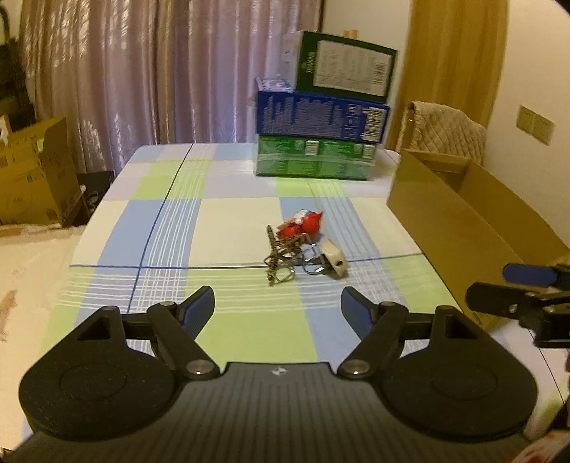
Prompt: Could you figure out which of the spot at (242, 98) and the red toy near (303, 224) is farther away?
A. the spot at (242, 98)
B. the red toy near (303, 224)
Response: A. the spot at (242, 98)

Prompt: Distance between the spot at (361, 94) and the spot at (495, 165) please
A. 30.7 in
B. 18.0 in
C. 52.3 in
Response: A. 30.7 in

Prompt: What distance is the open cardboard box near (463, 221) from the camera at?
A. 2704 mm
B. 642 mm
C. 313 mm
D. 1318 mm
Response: C. 313 mm

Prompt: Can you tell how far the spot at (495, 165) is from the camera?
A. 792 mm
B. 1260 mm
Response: A. 792 mm

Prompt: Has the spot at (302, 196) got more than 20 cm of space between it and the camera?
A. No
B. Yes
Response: B. Yes

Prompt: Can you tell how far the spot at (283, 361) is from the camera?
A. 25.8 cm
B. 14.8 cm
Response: A. 25.8 cm

